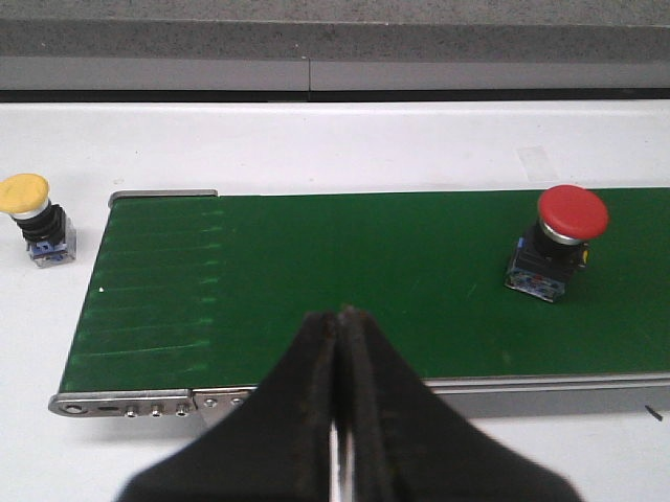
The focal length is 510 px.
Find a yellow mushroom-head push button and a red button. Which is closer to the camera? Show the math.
Yellow mushroom-head push button: pixel (49, 234), depth ≈ 40.1 cm
Red button: pixel (571, 209), depth ≈ 30.4 cm
Depths: 30.4 < 40.1
Closer to the camera: red button
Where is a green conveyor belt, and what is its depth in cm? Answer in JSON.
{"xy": [205, 282], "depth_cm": 33.8}
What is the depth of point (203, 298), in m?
0.331
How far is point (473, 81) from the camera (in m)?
0.559
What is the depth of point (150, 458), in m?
0.337
